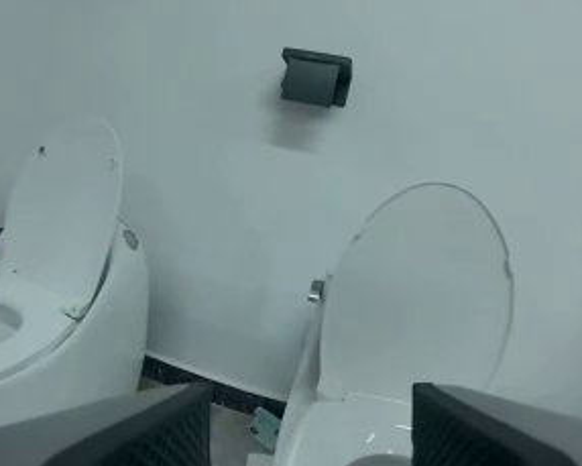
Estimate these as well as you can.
**Question:** Who's closer to the camera, point [513, 249] or point [416, 357]? Answer in JSON.
**Answer:** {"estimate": "point [416, 357]"}

**Question:** Estimate depth: the lid at [416, 275]. Measure in meters. Answer in JSON.
**Answer:** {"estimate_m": 0.523}

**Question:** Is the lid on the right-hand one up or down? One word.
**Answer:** Up

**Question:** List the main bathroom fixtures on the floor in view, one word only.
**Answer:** Toilets

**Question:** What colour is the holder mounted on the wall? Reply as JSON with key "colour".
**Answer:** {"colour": "black"}

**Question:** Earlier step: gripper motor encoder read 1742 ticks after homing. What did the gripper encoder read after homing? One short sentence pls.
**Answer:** The gripper encoder read 1742 ticks after homing.

**Question:** I'm wondering how far the lid at [416, 275] is from point [460, 163]. Measure in meters. Answer in JSON.
**Answer:** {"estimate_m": 0.418}

